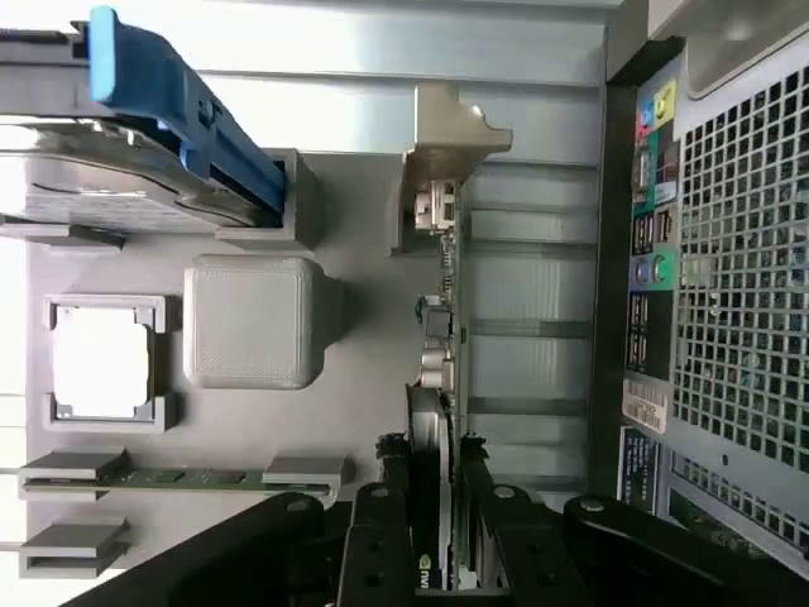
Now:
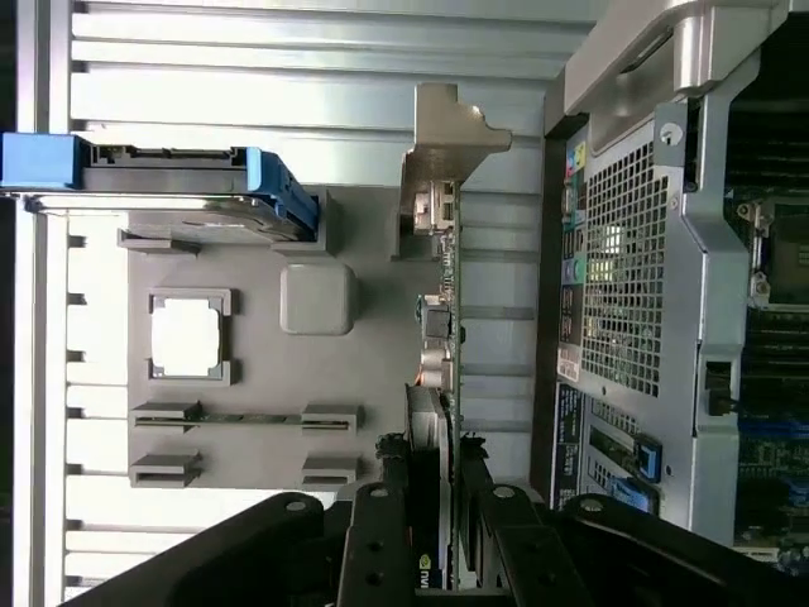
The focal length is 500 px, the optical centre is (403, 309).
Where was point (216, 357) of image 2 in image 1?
[146, 391]
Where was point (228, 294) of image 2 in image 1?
[161, 302]
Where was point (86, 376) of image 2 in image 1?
out of view
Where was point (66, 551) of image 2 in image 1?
out of view
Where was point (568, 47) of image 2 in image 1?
out of view
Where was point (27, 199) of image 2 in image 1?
out of view
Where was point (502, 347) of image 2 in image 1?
[541, 374]
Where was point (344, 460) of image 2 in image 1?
hidden
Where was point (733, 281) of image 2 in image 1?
out of view
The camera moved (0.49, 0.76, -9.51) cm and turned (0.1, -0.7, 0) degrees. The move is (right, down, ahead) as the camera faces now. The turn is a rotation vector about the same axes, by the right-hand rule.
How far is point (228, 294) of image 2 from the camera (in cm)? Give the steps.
In image 1: (161, 302)
Lens distortion: small
With the camera's turn undone = (161, 302) rotated by (-0.1, 0.7, 0) degrees = (169, 303)
Shift in x = 169 - 228 = -59 px
Pixels from centre = 169 - 403 = -234 px
Depth = (focal length * move right - pixels from centre * move ahead) / shift = (500 * 0.49 - (-234) * (-9.51)) / (-59) = (245 - 2225.34) / (-59) = -1980.34 / (-59) = 33.6 cm
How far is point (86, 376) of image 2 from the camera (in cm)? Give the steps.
In image 1: out of view, so can't triangulate
Estimated depth: about 34.8 cm
